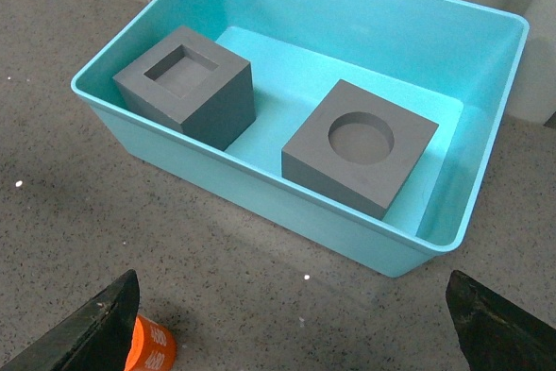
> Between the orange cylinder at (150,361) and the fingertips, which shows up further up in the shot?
the fingertips
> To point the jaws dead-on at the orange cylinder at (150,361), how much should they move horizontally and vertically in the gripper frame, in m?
0.077 to the left and 0.150 down
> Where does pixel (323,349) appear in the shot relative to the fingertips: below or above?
below
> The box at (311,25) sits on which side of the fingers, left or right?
right
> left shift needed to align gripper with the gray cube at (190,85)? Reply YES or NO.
YES
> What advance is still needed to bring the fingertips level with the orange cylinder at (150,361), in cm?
8.4
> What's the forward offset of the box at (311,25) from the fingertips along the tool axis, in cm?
38.7
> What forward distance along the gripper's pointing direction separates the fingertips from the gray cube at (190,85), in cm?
27.6
